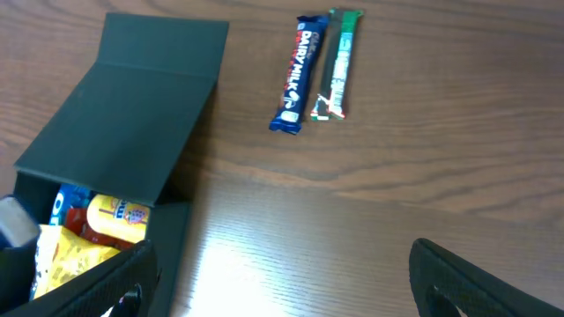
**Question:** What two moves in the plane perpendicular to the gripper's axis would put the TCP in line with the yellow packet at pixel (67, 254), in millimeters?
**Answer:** left by 255 / down by 177

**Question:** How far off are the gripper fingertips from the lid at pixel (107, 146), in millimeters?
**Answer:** 326

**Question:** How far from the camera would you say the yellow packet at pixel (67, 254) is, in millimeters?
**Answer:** 339

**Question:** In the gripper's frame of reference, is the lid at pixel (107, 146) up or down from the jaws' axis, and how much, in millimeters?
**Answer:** down by 59

